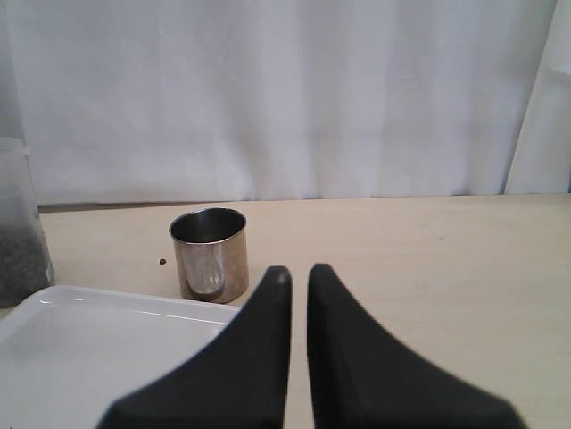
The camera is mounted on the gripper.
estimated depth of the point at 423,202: 27.8 inches.
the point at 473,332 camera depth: 16.7 inches.
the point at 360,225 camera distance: 25.1 inches.
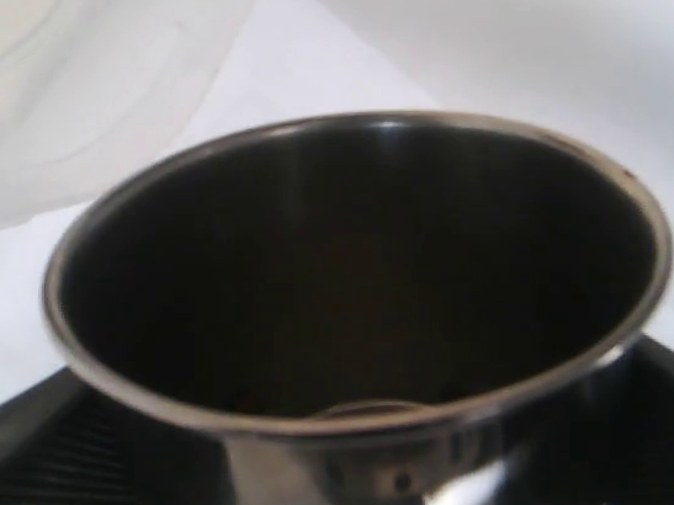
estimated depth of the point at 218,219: 4.8 inches.
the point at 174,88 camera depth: 14.1 inches.
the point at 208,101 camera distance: 14.0 inches.
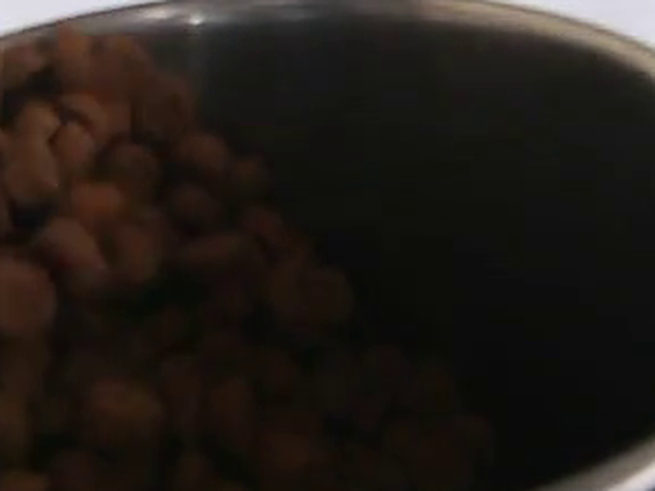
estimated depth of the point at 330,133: 5.3 inches.
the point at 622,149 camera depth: 4.6 inches.
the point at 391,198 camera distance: 5.3 inches.
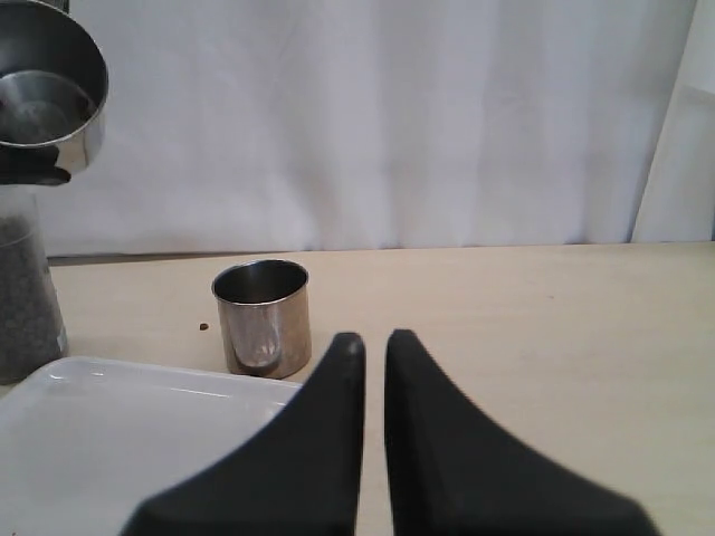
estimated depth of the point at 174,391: 18.3 inches.
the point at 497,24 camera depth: 23.9 inches.
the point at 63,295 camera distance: 25.3 inches.
